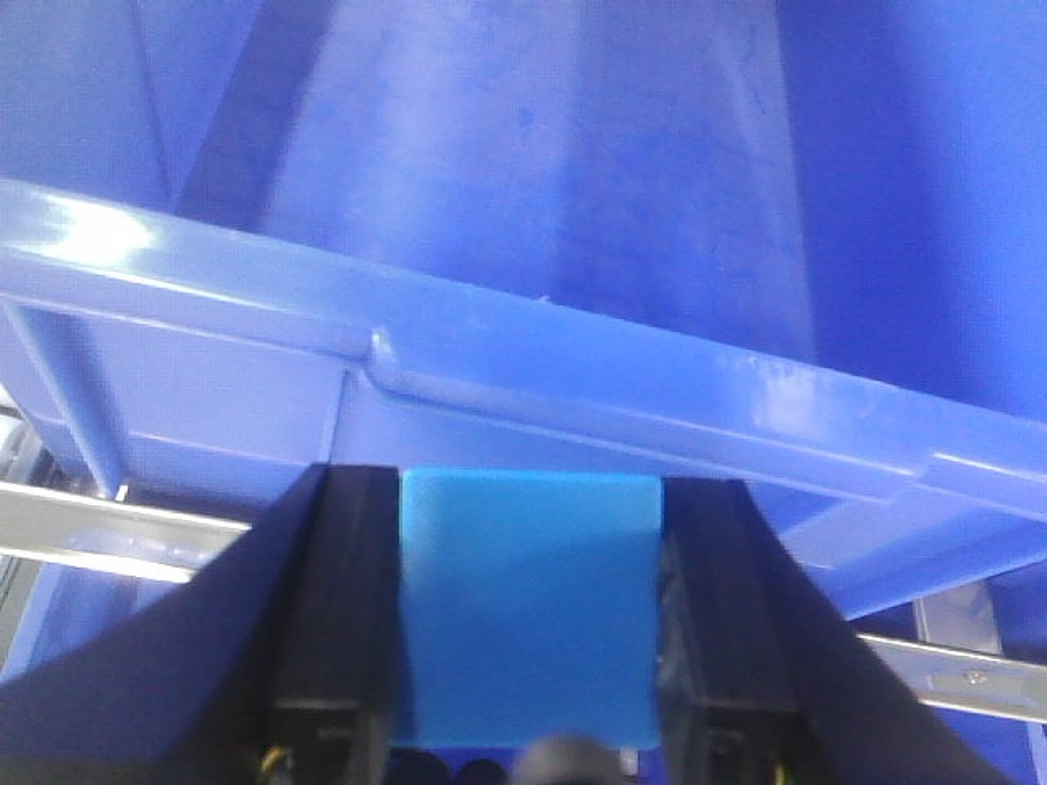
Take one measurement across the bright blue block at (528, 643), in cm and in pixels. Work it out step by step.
Actual span ≈ 3.4 cm
Edges: (526, 743), (532, 472)
Span in the image = √((532 − 526)² + (743 − 472)²) = 271 px
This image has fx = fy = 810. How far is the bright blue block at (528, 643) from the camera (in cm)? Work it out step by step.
Distance = focal length × actual span / span in the image = 810 × 3.4 / 271 = 10.2 cm
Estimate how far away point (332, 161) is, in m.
0.391
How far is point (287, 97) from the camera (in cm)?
40.2
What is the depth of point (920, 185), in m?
0.366
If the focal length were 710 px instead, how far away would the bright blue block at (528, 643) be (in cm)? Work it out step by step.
Distance = focal length × actual span / span in the image = 710 × 3.4 / 271 = 8.9 cm
